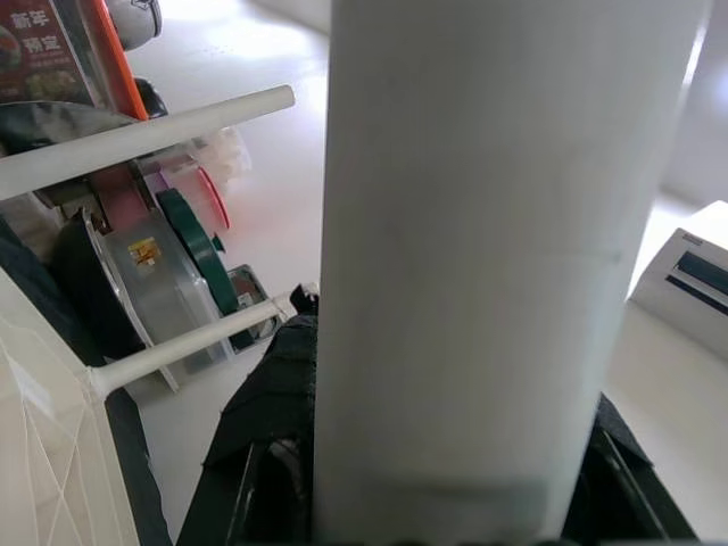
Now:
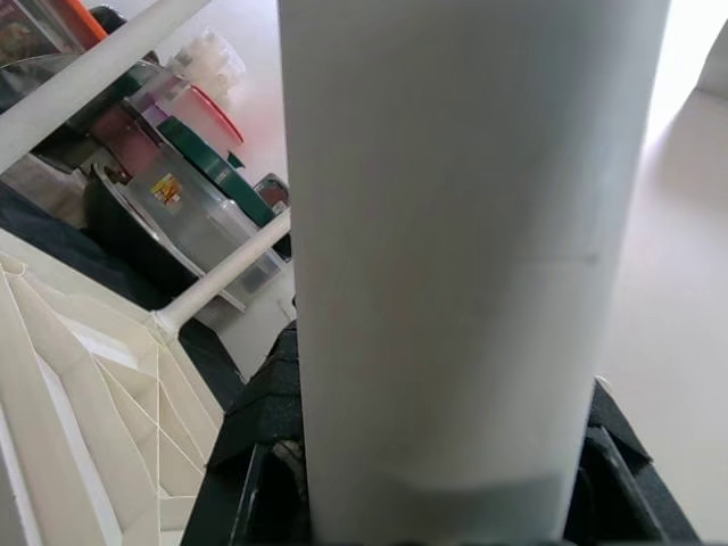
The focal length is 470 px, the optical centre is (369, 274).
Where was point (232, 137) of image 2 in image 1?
[221, 221]
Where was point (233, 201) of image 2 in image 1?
[205, 281]
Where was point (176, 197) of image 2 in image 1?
[151, 261]
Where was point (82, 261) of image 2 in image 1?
[36, 296]
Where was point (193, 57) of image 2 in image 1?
[209, 144]
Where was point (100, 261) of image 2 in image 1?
[53, 301]
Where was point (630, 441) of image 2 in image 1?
on the gripper
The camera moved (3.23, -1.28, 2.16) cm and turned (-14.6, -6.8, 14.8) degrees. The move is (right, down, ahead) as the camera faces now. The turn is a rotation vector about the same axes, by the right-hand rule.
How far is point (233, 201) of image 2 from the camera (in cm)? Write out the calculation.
Same point in image 1: (205, 281)
Lens distortion: small
Without the rotation = (205, 281) rotated by (14.6, 6.8, -14.8) degrees = (254, 197)
Shift in x = 254 - 233 = 21 px
Pixels from centre = 254 - 369 = -115 px
Depth = (focal length * move right - pixels from centre * move ahead) / shift = (470 * 3.23 - (-115) * 2.16) / 21 = (1518.1 - (-248.4)) / 21 = 1766.5 / 21 = 84.1 cm
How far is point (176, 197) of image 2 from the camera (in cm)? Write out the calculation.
Same point in image 1: (151, 261)
Lens distortion: small
Without the rotation = (151, 261) rotated by (14.6, 6.8, -14.8) degrees = (199, 191)
Shift in x = 199 - 176 = 23 px
Pixels from centre = 199 - 369 = -170 px
Depth = (focal length * move right - pixels from centre * move ahead) / shift = (470 * 3.23 - (-170) * 2.16) / 23 = (1518.1 - (-367.2)) / 23 = 1885.3 / 23 = 82.0 cm
